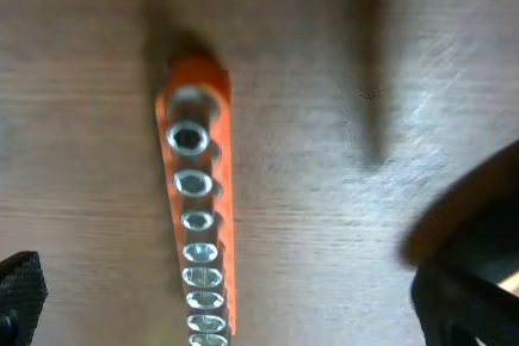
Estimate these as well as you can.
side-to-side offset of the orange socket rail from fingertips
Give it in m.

0.006 m to the left

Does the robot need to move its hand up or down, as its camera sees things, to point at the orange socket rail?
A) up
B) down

A)

